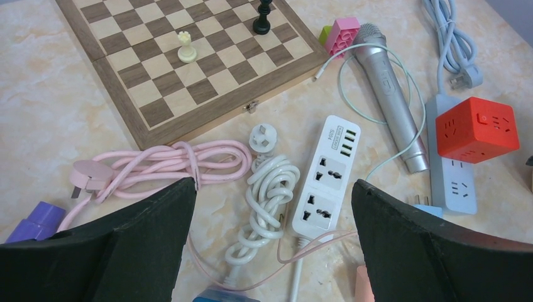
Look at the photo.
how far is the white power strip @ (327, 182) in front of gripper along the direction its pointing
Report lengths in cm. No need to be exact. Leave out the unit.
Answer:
10
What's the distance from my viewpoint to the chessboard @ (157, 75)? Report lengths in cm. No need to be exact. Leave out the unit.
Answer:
34
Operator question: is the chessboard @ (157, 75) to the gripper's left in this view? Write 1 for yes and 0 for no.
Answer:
1
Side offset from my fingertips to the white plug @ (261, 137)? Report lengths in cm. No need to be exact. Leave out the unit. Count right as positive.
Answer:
-1
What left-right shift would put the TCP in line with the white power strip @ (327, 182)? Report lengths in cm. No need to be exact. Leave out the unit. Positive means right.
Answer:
7
